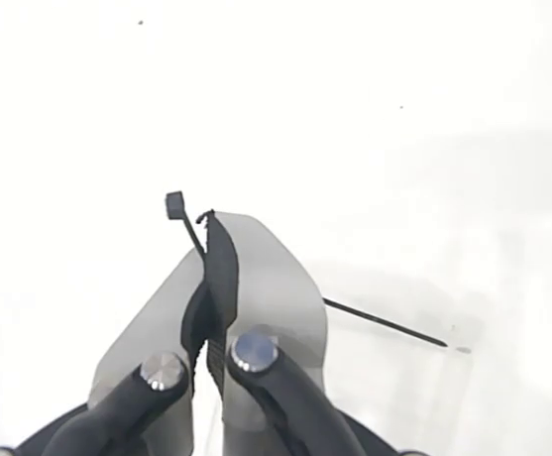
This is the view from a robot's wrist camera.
range to the spot at pixel (425, 127) (inches):
8.5
dist the spot at pixel (540, 304) to the spot at pixel (265, 242) (inches):
5.8
depth at the spot at pixel (505, 24) (inches):
8.2
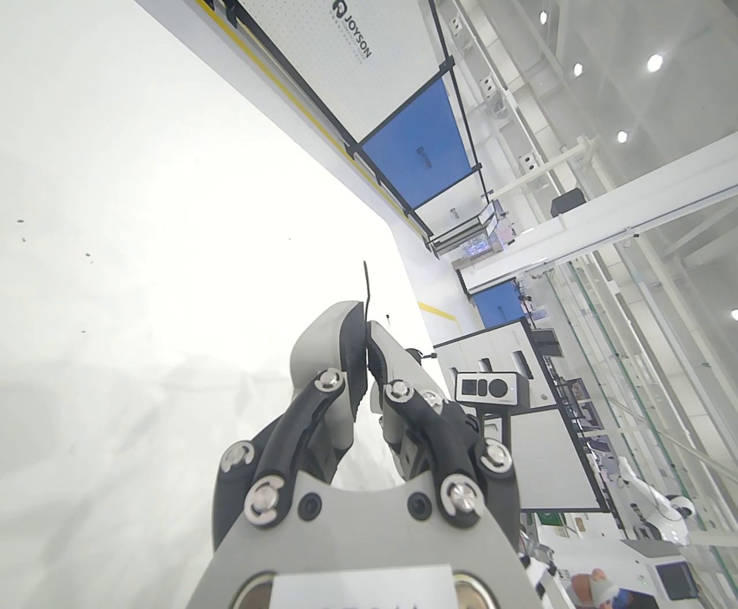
range to the spot at pixel (271, 477) (inches):
2.5
dist the spot at pixel (356, 161) to the spot at pixel (271, 477) (inches):
114.9
depth at the spot at pixel (223, 252) (inches):
10.0
